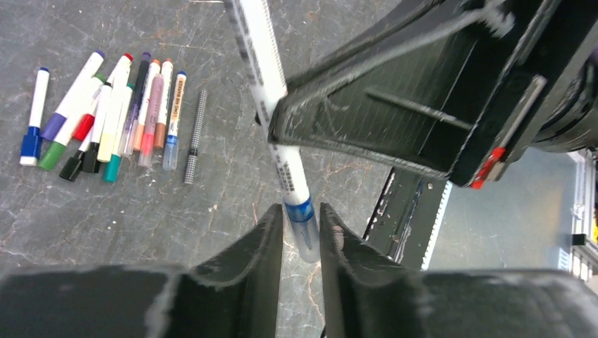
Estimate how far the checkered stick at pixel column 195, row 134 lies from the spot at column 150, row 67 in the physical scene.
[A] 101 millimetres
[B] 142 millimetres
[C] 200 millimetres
A
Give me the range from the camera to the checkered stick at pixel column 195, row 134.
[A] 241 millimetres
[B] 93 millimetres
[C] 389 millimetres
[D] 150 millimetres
C
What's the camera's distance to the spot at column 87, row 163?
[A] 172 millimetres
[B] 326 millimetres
B
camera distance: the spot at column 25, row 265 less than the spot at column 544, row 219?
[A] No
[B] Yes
B
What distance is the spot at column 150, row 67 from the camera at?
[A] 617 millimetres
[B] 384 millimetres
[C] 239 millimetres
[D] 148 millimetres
B
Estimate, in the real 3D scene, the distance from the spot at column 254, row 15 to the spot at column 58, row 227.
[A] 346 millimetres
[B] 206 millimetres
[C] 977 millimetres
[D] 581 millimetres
A
